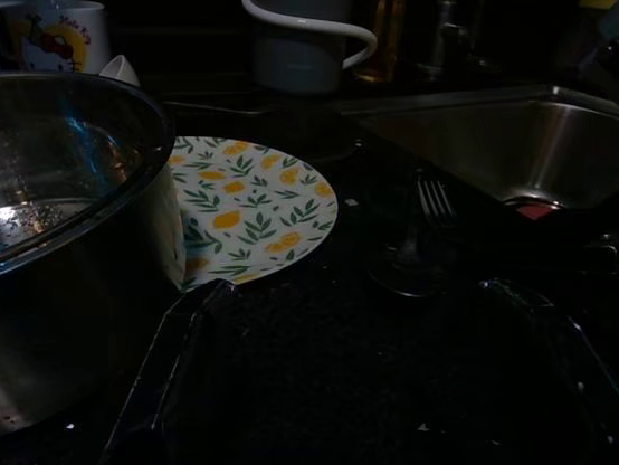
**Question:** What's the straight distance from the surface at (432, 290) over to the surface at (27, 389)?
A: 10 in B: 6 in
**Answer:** B

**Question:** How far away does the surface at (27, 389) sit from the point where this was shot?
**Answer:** 5 in

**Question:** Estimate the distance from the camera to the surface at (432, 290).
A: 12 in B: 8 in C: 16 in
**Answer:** B

